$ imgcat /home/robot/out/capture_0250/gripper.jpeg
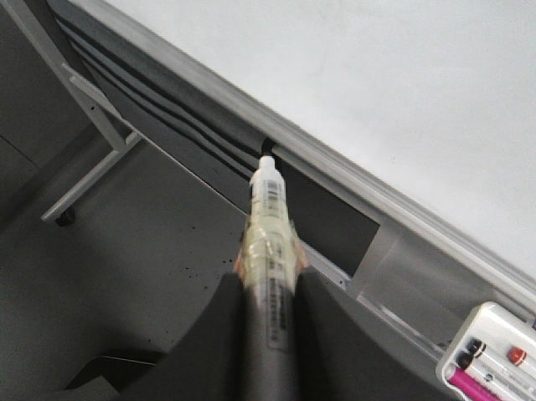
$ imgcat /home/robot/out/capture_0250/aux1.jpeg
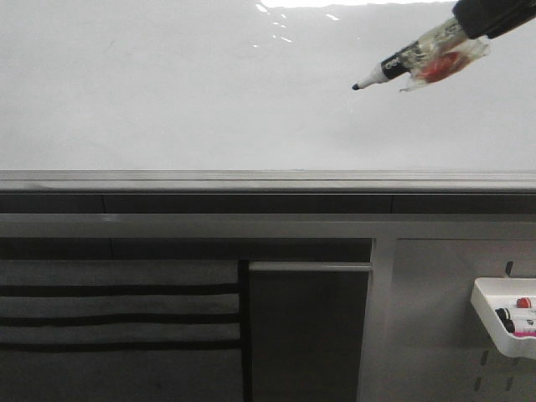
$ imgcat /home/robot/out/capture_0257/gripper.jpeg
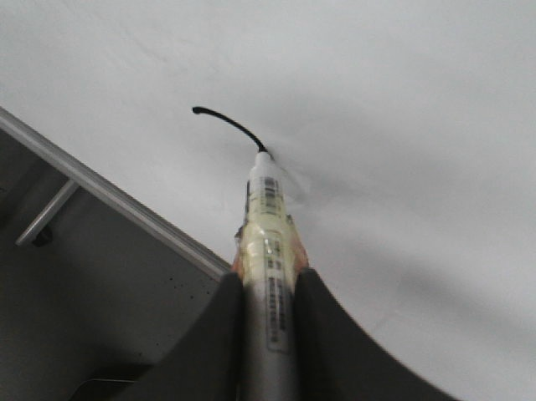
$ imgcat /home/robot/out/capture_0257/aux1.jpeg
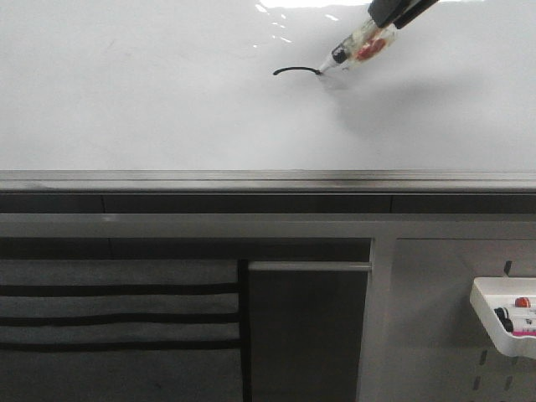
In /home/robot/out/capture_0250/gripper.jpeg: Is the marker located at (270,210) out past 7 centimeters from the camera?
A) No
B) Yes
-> B
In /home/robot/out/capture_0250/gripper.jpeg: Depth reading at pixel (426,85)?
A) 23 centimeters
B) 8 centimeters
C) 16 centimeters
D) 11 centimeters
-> A
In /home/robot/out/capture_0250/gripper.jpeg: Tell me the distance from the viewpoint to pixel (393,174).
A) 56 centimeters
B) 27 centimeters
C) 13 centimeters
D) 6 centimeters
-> B
